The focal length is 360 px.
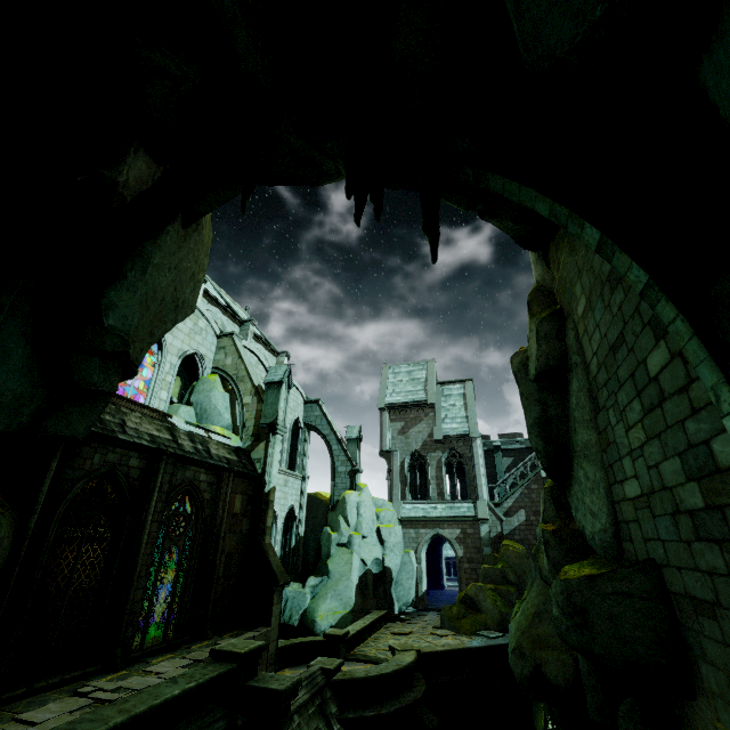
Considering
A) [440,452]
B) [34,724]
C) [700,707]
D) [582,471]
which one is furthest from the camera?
[440,452]

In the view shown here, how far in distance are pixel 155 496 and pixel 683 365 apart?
44.1 feet

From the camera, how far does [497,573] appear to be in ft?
77.2

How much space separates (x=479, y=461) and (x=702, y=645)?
80.7 ft

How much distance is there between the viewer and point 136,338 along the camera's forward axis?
27.1 feet

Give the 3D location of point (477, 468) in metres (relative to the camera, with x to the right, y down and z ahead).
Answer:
(9.23, 8.48, 29.98)

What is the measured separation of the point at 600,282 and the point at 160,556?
14811 mm

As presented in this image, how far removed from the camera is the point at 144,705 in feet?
19.6

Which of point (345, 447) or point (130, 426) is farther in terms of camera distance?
point (345, 447)

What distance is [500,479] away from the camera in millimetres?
32125

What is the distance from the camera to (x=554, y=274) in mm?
12547

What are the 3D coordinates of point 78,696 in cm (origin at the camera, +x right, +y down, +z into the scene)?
(-631, 728, 802)

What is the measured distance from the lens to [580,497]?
11.1m

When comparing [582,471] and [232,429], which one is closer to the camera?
[582,471]

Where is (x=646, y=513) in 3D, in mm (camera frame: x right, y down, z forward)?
(5871, 3108, 7621)

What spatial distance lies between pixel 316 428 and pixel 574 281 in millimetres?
23445

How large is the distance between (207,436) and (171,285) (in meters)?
8.12

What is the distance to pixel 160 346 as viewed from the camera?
17.6 metres

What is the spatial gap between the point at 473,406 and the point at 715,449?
94.2 feet

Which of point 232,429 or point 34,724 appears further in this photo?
point 232,429

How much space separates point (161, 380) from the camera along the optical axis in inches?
677

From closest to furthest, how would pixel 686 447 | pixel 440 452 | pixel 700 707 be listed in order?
pixel 686 447
pixel 700 707
pixel 440 452

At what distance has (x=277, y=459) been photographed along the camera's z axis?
1756 centimetres
